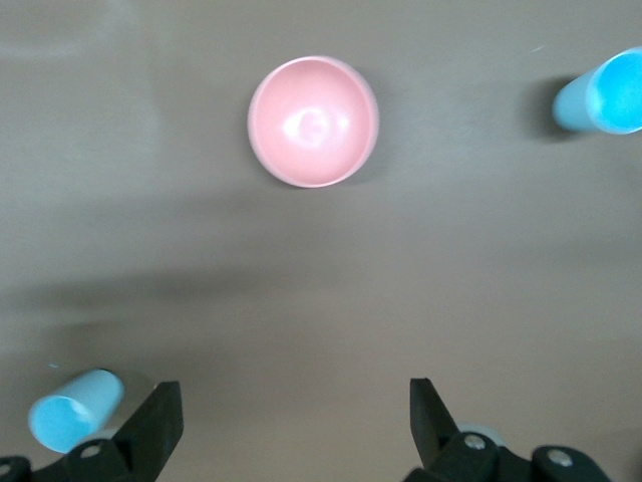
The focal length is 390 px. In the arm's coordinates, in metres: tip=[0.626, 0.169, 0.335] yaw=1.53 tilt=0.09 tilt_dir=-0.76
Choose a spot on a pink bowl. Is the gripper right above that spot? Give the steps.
Pink bowl: pixel (313, 119)
Going straight down, the gripper lands at: (328, 241)
Gap right in the picture ≈ -0.015 m
Gap up in the picture ≈ 0.146 m
Picture right, in the arm's axes = (cos(yaw), sin(yaw)) = (cos(1.53), sin(1.53)) = (0.041, 0.999)
Picture up, in the arm's axes = (-sin(yaw), cos(yaw)) = (-0.999, 0.041)
Move = gap right × picture right + gap up × picture up = -0.015 × (0.041, 0.999) + 0.146 × (-0.999, 0.041) = (-0.146, -0.009) m
Goal = tip + move = (0.626, 0.169) + (-0.146, -0.009) = (0.480, 0.160) m
Length of the move = √((-0.146)² + (-0.009)²) = 0.146 m
Lined up (within 0.02 m)? 0.146 ≥ 0.02, so no
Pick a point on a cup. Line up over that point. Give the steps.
Cup: pixel (78, 409)
Going straight down, the gripper lands at: (328, 241)
Gap right in the picture ≈ -0.295 m
Gap up in the picture ≈ -0.185 m
Picture right, in the arm's axes = (cos(yaw), sin(yaw)) = (cos(1.53), sin(1.53)) = (0.041, 0.999)
Picture up, in the arm's axes = (-sin(yaw), cos(yaw)) = (-0.999, 0.041)
Move = gap right × picture right + gap up × picture up = -0.295 × (0.041, 0.999) + (-0.185) × (-0.999, 0.041) = (0.173, -0.302) m
Goal = tip + move = (0.626, 0.169) + (0.173, -0.302) = (0.799, -0.133) m
Length of the move = √(0.173² + (-0.302)²) = 0.348 m
Lined up to begin with (within 0.02 m)? 0.348 ≥ 0.02, so no
